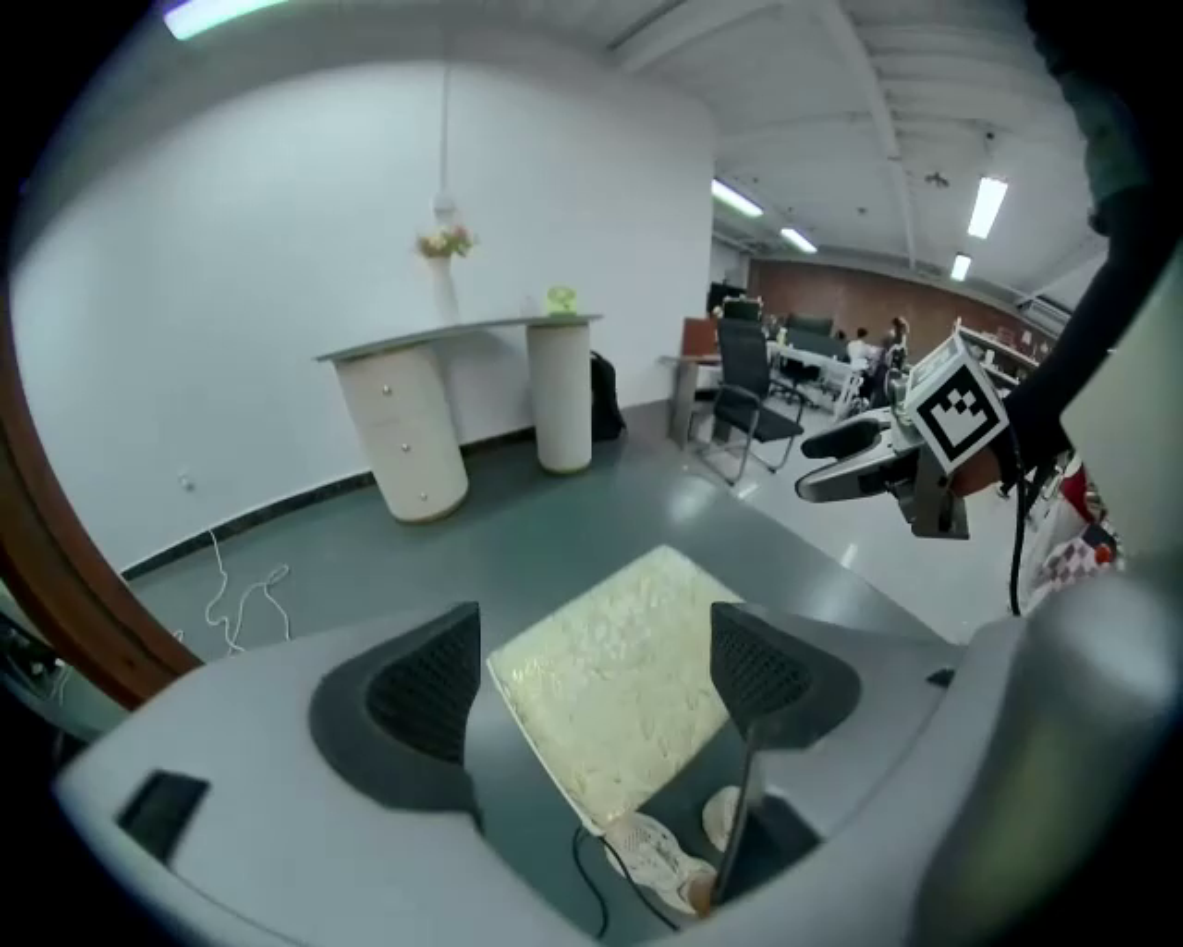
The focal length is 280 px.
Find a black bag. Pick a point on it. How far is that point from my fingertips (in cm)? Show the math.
Where the fingertips would meet: at (615, 598), depth ≈ 11.0 cm
Black bag: at (605, 413), depth ≈ 171.2 cm
Ahead = object depth - fingertip depth = 171.2 - 11.0 = 160.2 cm
Right of the fingertips ≈ 5.1 cm
Down from the fingertips ≈ -40.8 cm
Total distance = √(ahead² + right² + down²) = √(160.2² + 5.1² + (-40.8)²) = 165.4 cm
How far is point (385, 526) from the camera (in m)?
1.081
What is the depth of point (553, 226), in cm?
123.5
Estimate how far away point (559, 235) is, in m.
1.280
